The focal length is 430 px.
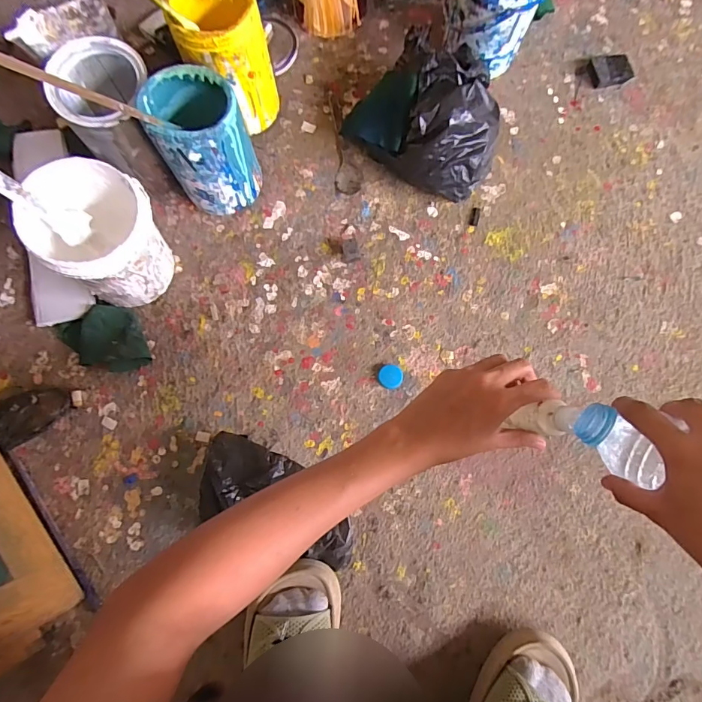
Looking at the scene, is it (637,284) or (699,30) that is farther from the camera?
(699,30)

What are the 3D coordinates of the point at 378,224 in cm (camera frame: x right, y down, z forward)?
(3.9, -16.7, 60.7)

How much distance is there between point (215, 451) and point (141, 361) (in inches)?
6.49

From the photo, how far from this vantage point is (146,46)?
2.280 ft

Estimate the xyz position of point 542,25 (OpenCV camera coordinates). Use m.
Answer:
(0.290, -0.482, 0.696)

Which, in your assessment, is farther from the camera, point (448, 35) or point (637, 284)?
point (448, 35)

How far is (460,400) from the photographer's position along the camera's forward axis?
32.3 cm

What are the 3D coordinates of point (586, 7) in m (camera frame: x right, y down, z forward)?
(0.361, -0.516, 0.706)

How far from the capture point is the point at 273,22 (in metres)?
0.698

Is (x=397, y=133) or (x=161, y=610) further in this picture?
(x=397, y=133)

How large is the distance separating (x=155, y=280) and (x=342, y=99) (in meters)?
0.372

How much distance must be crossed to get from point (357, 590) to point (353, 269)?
0.408 m

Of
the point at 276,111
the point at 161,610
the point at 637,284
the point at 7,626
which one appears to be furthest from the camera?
the point at 276,111

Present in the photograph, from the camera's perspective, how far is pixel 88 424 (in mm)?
542

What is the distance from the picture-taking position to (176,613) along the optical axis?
0.737ft

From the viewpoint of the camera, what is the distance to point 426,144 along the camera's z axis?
555 millimetres

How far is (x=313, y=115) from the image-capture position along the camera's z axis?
0.657 m

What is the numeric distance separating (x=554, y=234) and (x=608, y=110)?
8.70 inches

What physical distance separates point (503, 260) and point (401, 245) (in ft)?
0.457

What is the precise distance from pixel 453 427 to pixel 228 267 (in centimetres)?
40.4

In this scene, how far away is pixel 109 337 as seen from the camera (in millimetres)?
566

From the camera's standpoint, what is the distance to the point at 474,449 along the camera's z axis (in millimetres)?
324

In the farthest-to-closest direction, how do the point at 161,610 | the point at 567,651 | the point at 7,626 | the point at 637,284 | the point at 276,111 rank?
the point at 276,111 > the point at 637,284 > the point at 567,651 > the point at 7,626 > the point at 161,610
